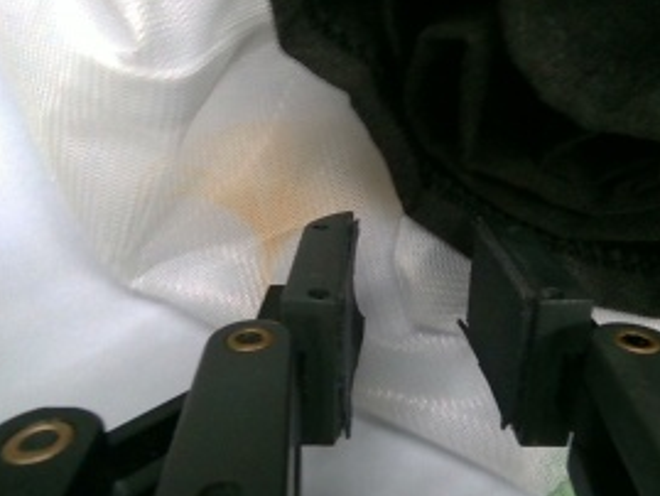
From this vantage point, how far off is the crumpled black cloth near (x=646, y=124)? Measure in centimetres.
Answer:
6.9
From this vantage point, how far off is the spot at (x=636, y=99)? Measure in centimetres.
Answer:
6.9
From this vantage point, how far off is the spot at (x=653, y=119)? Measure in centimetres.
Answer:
6.8
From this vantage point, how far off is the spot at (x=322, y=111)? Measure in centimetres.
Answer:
12.3
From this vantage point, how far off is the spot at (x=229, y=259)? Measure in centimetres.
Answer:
11.0
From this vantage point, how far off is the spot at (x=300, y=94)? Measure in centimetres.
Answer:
12.3
